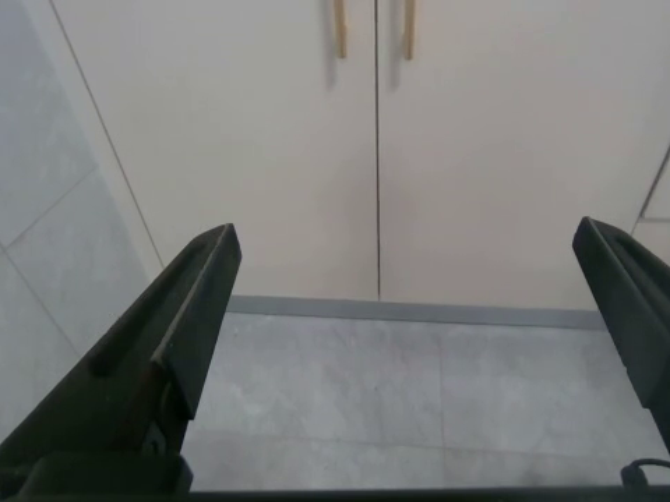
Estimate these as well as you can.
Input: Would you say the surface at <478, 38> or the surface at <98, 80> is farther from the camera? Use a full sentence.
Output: Checking the surface at <478, 38> against the surface at <98, 80>, the farther from the camera turns out to be the surface at <98, 80>.
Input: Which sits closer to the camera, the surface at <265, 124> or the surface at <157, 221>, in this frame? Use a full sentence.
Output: Looking at the surface at <265, 124> and the surface at <157, 221>, the camera sits closer to the surface at <265, 124>.
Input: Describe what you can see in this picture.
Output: Two dark gripper fingers reach toward a pair of pale cabinet doors with slim tan handles, above a grey tiled floor.
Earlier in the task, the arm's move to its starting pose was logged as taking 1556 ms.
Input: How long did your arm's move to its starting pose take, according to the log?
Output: It took 1556 ms.
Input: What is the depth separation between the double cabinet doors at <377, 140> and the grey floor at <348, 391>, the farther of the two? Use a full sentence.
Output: The grey floor at <348, 391> sits deeper in the scene than the double cabinet doors at <377, 140>, by 21.2 cm.
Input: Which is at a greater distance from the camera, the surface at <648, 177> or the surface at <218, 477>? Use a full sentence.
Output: Between the surface at <648, 177> and the surface at <218, 477>, the object deeper in the scene is the surface at <218, 477>.
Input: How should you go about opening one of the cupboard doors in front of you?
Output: Grip its handle and pull gently.
